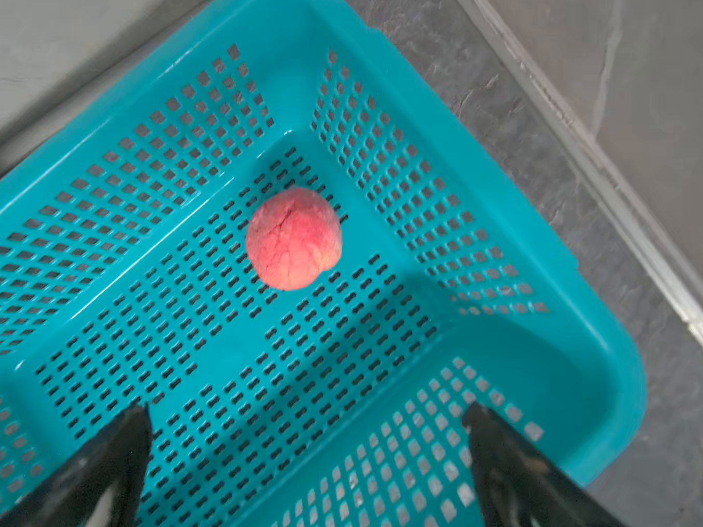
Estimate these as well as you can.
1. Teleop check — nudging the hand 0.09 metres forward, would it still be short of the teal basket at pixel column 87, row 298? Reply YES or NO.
YES
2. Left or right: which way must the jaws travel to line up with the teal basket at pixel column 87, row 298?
left
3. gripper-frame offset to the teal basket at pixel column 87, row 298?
0.167 metres to the left / 0.073 metres down / 0.141 metres forward
